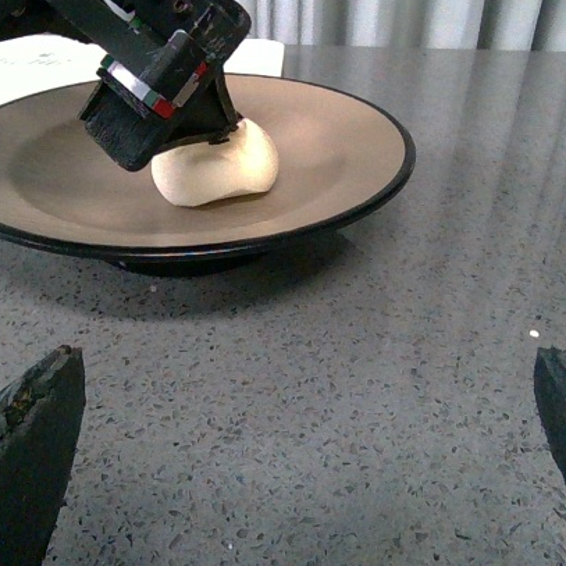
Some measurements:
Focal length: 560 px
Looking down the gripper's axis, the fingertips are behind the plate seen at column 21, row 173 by 16.6 cm.
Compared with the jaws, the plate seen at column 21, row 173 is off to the left.
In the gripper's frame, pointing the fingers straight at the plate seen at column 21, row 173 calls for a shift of 11.8 cm to the left and 3.4 cm down.
